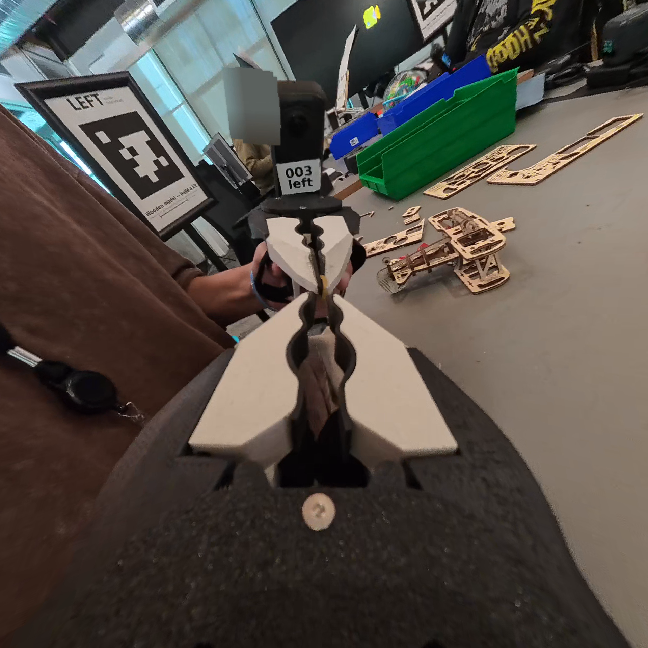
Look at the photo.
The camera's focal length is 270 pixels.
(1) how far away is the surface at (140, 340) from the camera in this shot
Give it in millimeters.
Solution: 236
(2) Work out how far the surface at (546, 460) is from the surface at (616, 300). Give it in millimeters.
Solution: 142
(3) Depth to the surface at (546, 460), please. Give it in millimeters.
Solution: 159
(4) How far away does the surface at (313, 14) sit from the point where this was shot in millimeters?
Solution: 2886
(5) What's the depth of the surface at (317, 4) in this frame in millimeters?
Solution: 2853
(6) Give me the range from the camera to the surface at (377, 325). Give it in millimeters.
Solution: 108
